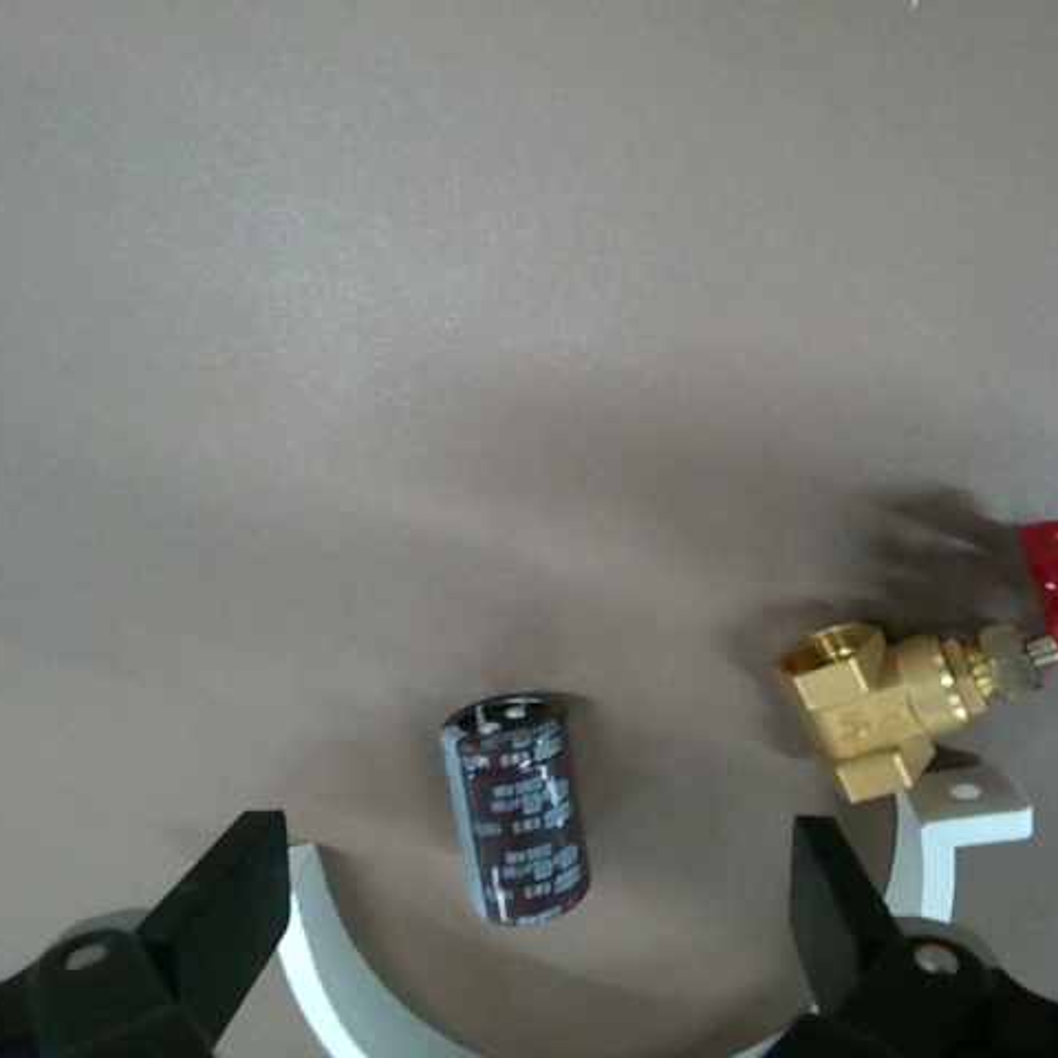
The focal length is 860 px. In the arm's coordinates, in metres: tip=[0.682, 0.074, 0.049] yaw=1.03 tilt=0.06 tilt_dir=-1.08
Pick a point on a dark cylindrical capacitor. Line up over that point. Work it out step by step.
Dark cylindrical capacitor: pixel (505, 743)
Going straight down, the gripper lands at: (551, 797)
Offset right in the picture ≈ -0.010 m
Offset up in the picture ≈ 0.014 m
Picture right, in the arm's axes = (cos(yaw), sin(yaw)) = (cos(1.03), sin(1.03)) = (0.515, 0.857)
Picture up, in the arm's axes = (-sin(yaw), cos(yaw)) = (-0.857, 0.515)
Move = offset right * picture right + offset up * picture up = -0.010 * (0.515, 0.857) + 0.014 * (-0.857, 0.515) = (-0.017, -0.001) m
New position = tip + move = (0.682, 0.074) + (-0.017, -0.001) = (0.665, 0.073) m
Length of the move = sqrt((-0.017)^2 + (-0.001)^2) = 0.017 m
Lined up before the move (within 0.02 m)? 0.017 < 0.02, so yes
